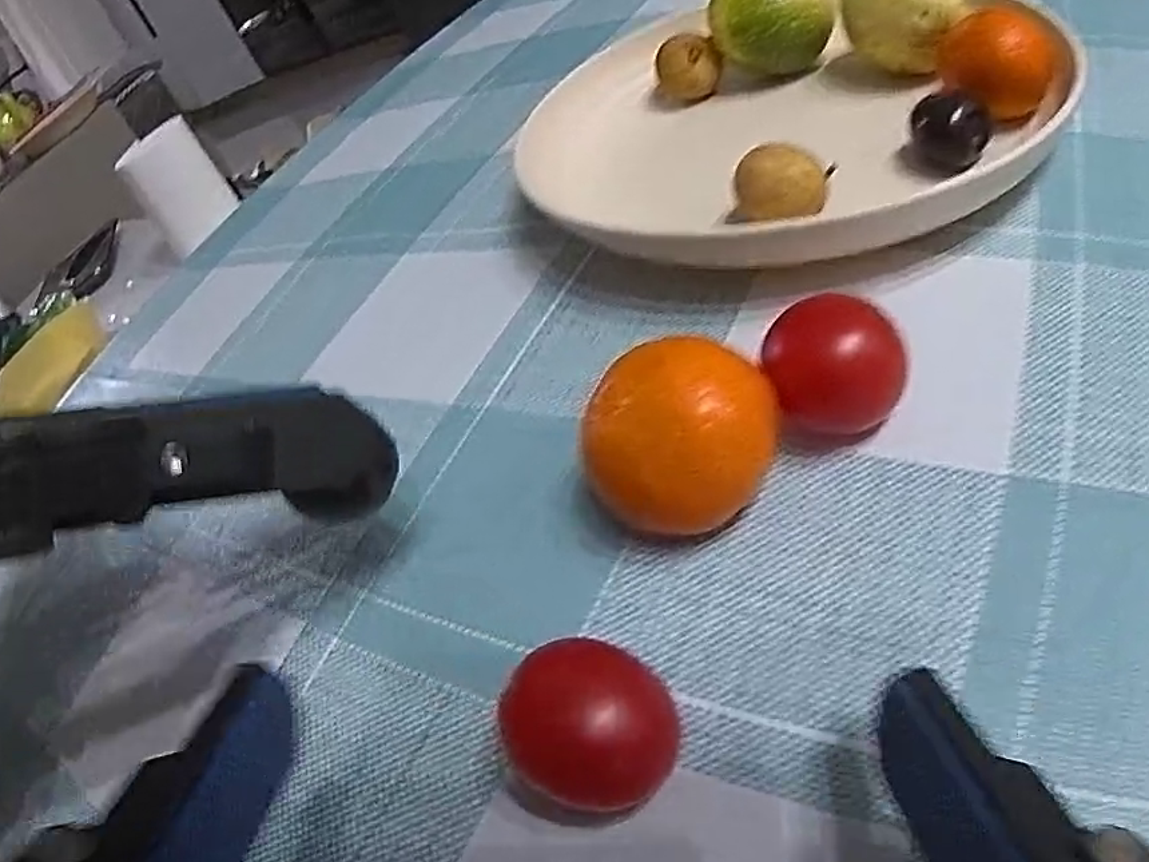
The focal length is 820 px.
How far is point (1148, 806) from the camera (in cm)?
10.2
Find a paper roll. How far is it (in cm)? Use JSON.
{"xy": [174, 183], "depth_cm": 60.0}
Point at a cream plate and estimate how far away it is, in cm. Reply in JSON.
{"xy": [655, 170], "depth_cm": 27.6}
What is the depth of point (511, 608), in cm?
18.0
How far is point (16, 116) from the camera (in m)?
1.073
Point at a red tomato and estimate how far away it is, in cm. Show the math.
Location: (831, 364)
Opposite edges: (834, 293), (834, 441)
Size in pixels = 441 − 293 = 148 px
True size ≈ 3.1 cm
Depth = focal length × true size ÷ size in pixels = 820 × 3.1 ÷ 148 = 17.2 cm
